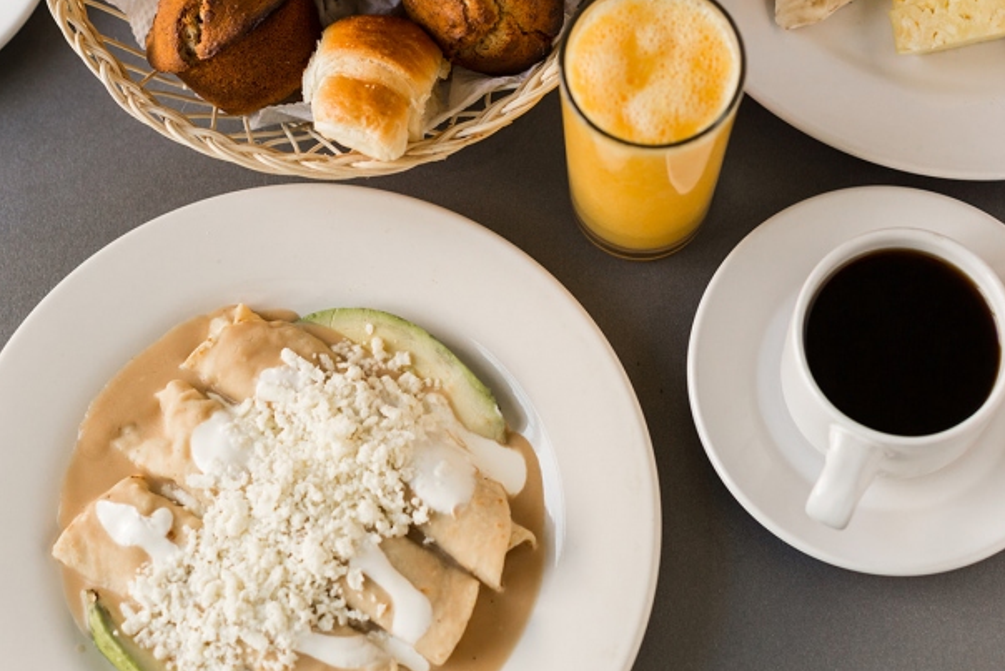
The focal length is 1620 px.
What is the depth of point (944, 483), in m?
0.591
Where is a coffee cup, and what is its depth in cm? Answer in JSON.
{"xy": [894, 362], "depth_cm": 56.8}
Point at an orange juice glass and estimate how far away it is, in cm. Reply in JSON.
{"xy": [649, 112], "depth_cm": 55.6}
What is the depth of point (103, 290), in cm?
62.0
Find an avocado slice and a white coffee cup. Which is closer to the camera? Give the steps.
Avocado slice: at (423, 363), depth ≈ 61.5 cm
White coffee cup: at (867, 442), depth ≈ 53.7 cm
Depths: 53.7 < 61.5
Answer: white coffee cup
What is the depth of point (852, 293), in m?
0.572
